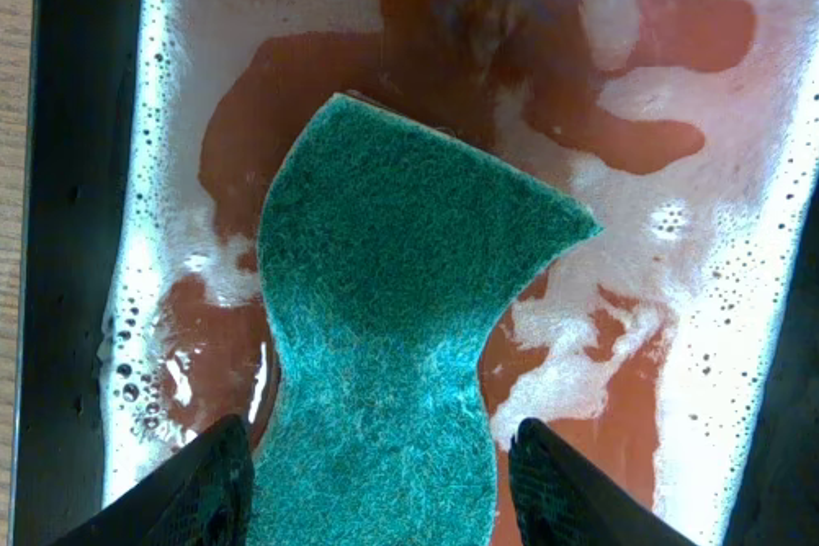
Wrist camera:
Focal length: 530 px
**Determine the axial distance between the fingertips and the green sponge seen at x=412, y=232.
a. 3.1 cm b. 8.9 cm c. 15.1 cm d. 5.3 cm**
a. 3.1 cm

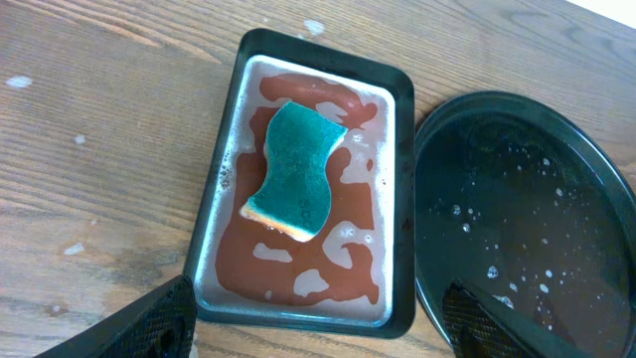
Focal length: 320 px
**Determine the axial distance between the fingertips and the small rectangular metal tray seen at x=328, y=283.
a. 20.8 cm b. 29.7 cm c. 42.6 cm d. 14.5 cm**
d. 14.5 cm

